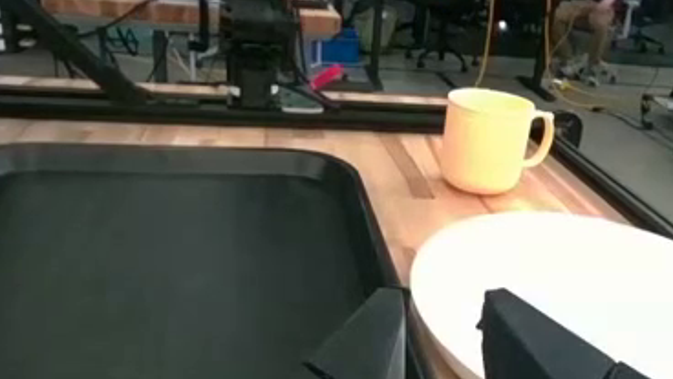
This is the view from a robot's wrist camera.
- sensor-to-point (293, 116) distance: 0.73 metres
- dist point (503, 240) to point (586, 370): 0.42 metres
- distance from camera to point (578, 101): 4.15 metres
